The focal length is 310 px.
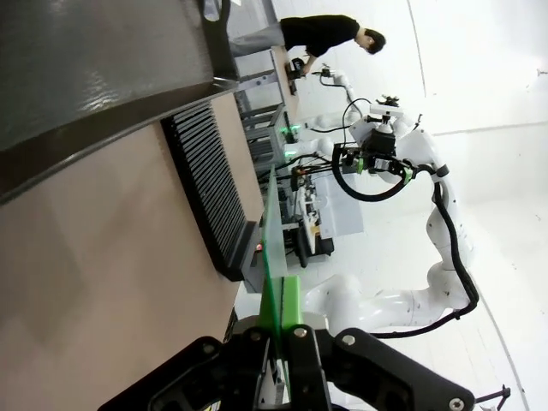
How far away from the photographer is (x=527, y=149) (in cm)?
370.9

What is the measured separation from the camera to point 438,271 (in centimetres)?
79.7

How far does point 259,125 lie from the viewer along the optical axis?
8.171 ft

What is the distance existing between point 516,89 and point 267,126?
12.796ft

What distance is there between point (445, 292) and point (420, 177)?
3.93 meters

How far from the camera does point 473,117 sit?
3.66 meters

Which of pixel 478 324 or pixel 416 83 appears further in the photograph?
pixel 416 83

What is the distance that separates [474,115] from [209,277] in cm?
454.1

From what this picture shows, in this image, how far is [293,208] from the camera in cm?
260.1

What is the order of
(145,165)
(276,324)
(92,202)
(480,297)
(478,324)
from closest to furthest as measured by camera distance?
1. (276,324)
2. (92,202)
3. (145,165)
4. (478,324)
5. (480,297)

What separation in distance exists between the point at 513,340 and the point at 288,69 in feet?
11.42

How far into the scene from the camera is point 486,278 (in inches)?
121.32

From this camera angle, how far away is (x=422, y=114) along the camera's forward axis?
148.00 inches

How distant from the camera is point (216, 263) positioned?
547 millimetres

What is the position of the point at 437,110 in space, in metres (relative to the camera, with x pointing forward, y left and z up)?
(3.695, -2.241, 1.369)

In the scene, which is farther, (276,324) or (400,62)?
(400,62)

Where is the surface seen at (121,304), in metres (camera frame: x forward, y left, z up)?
(0.299, 0.166, -0.102)

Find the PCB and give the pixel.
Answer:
(271, 243)
